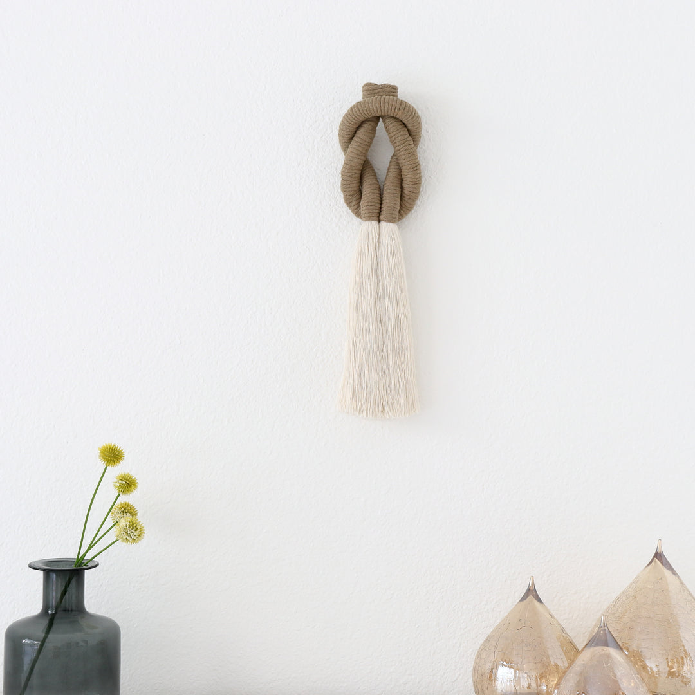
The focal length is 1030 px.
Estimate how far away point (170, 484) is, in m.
1.186
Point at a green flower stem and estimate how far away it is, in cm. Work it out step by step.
Location: (87, 516)
Edges: (74, 565), (104, 466)
Size in the image = √((104 - 74)² + (565 - 466)²) = 103 px
True size ≈ 11.2 cm
Depth = focal length × true size / size in the image = 1030 × 11.2 / 103 = 112.0 cm
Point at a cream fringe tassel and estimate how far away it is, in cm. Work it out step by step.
Location: (379, 330)
Edges: (378, 223), (379, 416)
Size in the image = √((379 - 378)² + (416 - 223)²) = 193 px
True size ≈ 21.9 cm
Depth = focal length × true size / size in the image = 1030 × 21.9 / 193 = 116.9 cm
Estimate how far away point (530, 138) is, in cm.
121.5
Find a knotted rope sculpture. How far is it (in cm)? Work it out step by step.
Location: (380, 258)
Edges: (377, 416), (380, 85)
Size in the image = √((380 - 377)² + (416 - 85)²) = 331 px
True size ≈ 37.6 cm
Depth = focal length × true size / size in the image = 1030 × 37.6 / 331 = 117.0 cm
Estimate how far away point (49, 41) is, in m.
1.200
